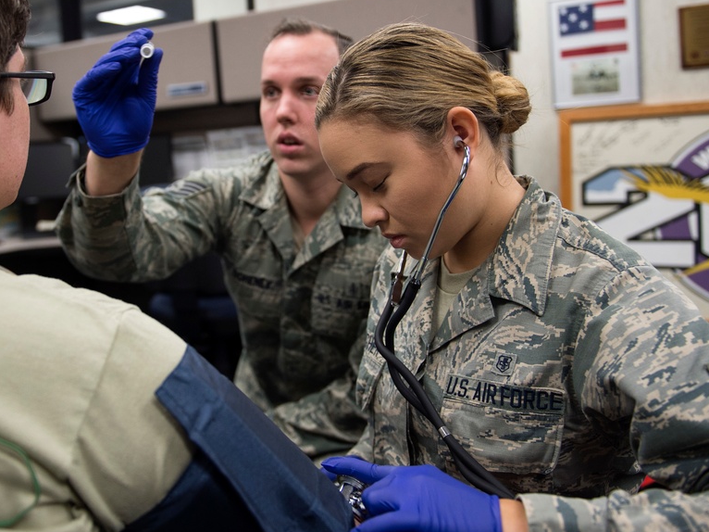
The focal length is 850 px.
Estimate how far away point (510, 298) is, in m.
1.02
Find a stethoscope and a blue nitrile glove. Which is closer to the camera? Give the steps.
Stethoscope: pixel (406, 373), depth ≈ 100.9 cm
Blue nitrile glove: pixel (118, 97), depth ≈ 134.2 cm
Comparison: 100.9 < 134.2
Closer to the camera: stethoscope
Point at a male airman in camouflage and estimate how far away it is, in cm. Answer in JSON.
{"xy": [250, 232], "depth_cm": 152.6}
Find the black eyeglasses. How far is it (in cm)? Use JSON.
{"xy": [31, 84], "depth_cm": 97.7}
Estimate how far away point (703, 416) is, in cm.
83.6
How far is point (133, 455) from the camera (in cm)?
78.4
